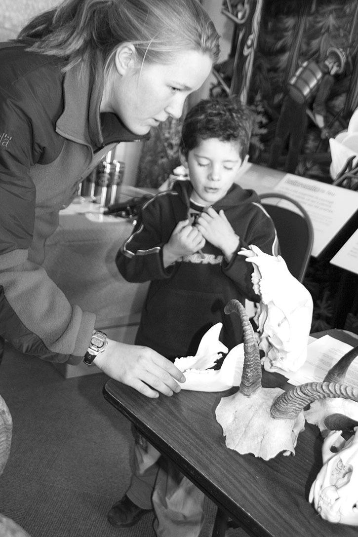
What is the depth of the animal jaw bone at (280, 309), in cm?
103.9
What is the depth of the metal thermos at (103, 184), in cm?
278.3
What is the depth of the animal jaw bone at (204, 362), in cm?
104.8
